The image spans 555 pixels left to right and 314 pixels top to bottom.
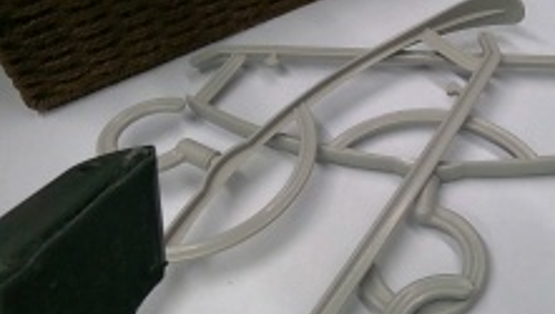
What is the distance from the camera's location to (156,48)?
0.421 m

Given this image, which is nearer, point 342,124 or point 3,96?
point 342,124

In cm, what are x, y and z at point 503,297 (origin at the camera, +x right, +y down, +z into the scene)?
(10.5, 6.6, 24.5)

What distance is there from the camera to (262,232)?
0.992ft

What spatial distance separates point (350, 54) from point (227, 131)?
3.95 inches

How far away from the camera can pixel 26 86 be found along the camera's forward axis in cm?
40.0

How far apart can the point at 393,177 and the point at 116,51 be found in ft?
0.732

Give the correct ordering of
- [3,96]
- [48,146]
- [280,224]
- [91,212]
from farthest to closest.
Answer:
1. [3,96]
2. [48,146]
3. [280,224]
4. [91,212]

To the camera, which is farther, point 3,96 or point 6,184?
point 3,96

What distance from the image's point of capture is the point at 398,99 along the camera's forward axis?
0.353 meters

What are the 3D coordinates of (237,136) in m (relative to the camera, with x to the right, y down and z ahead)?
(-0.024, -0.013, 0.361)

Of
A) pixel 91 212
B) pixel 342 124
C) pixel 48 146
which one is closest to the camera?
pixel 91 212

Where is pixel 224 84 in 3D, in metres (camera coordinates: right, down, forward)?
(-0.035, -0.051, 0.390)

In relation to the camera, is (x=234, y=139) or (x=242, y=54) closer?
(x=234, y=139)

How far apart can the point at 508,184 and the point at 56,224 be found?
26.4 cm

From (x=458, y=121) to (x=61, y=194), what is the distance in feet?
0.887

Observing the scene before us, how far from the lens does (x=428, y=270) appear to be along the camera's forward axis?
264mm

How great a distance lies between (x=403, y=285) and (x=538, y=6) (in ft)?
0.854

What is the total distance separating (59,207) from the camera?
0.075m

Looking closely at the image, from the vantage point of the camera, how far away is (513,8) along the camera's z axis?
355mm

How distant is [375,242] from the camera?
0.275 metres

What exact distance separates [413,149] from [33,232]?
274mm

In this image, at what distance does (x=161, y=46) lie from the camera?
0.422 m
